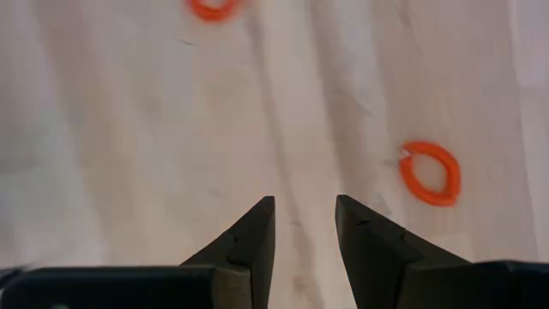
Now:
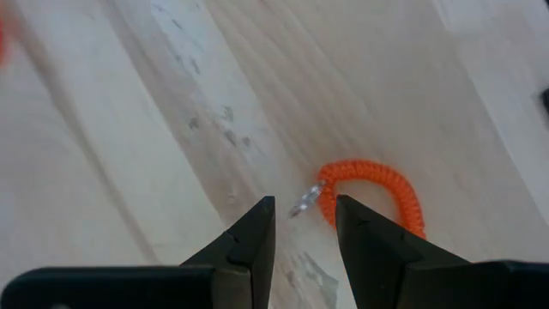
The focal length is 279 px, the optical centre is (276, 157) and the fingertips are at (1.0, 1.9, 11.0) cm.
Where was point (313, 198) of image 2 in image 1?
[397, 160]
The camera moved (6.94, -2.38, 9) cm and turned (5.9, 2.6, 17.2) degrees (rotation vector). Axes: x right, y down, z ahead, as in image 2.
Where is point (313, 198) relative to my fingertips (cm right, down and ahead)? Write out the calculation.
Same point in image 1: (397, 160)
Lens distortion: small
Without the rotation = (397, 160) rotated by (-5.9, -2.6, -17.2) degrees = (382, 155)
Parallax in x = 382 - 313 = 69 px
Pixels from centre = 382 - 276 = 106 px
Depth = (focal length × move right - pixels from centre × move ahead) / parallax = (279 × 6.94 - 106 × 9) / 69 = (1936.26 - 954) / 69 = 982.26 / 69 = 14.2 cm
Right of the camera = (x - centre x) × depth / focal length = (313 - 276) × 14.2 / 279 = 1.9 cm
Down from the camera = (y - centre y) × depth / focal length = (198 - 157) × 14.2 / 279 = 2.1 cm
Offset = (right, down, depth) - fingertips = (1.9, 2.1, 14.2) - (1.0, 1.9, 11.0) = (0.9, 0.2, 3.2) cm
Would the fingertips close on that exact spot? no
